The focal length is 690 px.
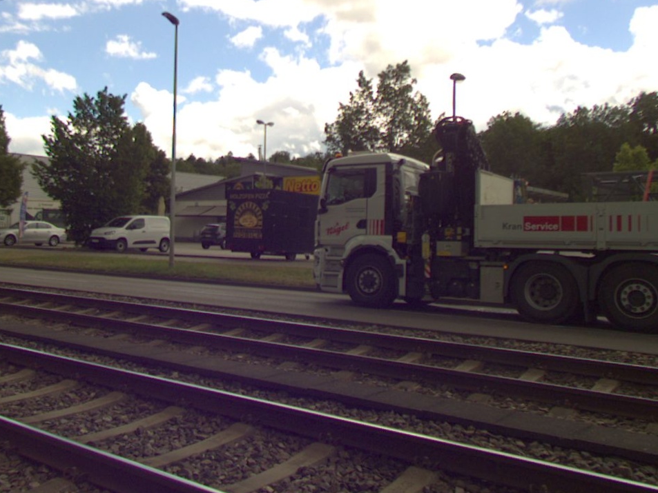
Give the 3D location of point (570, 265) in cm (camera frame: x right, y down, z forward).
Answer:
(387, 27, 1187)

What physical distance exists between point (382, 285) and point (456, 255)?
191cm

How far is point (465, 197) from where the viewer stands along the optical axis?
42.1ft

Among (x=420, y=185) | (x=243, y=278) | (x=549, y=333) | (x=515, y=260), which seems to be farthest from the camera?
(x=243, y=278)

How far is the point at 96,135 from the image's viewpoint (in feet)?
109

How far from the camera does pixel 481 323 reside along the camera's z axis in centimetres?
1169

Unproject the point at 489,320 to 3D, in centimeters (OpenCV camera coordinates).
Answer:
(269, 121, 1229)

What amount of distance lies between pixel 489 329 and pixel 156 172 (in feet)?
171

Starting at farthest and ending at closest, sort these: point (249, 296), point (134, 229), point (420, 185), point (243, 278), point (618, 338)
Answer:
point (134, 229)
point (243, 278)
point (249, 296)
point (420, 185)
point (618, 338)

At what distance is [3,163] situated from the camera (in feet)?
134

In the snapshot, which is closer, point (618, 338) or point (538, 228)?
point (618, 338)

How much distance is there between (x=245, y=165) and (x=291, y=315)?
5253cm

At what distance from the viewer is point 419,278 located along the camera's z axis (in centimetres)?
1298

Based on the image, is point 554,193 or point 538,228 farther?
point 554,193

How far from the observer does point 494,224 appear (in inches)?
506

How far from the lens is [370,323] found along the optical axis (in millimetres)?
10880

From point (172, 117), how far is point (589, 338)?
15.5 meters

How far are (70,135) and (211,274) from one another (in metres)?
16.7

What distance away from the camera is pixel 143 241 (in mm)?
32863

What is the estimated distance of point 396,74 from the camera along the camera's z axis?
1011 inches

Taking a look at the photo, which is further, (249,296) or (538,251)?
(249,296)

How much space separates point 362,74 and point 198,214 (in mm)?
35554

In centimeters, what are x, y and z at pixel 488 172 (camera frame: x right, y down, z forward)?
(277, -129, 1260)
